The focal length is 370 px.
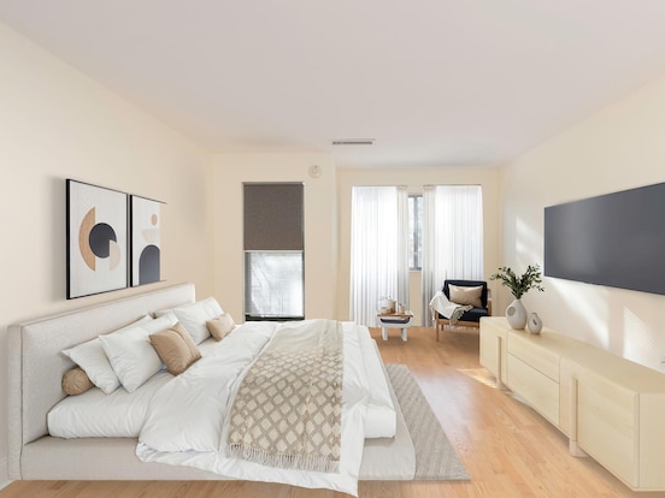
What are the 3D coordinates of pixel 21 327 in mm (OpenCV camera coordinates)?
(-1714, 434, 2067)

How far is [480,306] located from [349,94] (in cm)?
378

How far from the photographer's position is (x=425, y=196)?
604 centimetres

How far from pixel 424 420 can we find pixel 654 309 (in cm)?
197

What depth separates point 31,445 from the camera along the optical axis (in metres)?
2.07

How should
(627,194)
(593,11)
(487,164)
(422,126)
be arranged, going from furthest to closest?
1. (487,164)
2. (422,126)
3. (627,194)
4. (593,11)

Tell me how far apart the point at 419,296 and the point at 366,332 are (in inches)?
109

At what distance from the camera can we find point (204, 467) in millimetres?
1987

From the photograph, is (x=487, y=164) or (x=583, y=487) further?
(x=487, y=164)

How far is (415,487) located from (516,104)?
3107mm

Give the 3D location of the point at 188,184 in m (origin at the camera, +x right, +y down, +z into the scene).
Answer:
(-1.72, -0.77, 4.45)

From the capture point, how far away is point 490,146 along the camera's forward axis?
15.1 ft

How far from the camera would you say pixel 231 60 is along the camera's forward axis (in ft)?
8.26

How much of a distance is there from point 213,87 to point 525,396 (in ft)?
11.8

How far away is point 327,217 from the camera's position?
199 inches

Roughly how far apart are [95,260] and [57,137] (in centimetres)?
89

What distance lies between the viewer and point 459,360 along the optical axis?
4.49 metres

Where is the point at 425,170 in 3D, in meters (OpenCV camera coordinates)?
(1.54, -1.30, 6.02)

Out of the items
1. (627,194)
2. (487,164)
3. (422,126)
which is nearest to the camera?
(627,194)

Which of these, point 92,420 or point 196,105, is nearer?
point 92,420

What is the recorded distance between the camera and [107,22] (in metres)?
2.11

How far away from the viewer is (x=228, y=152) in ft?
16.5
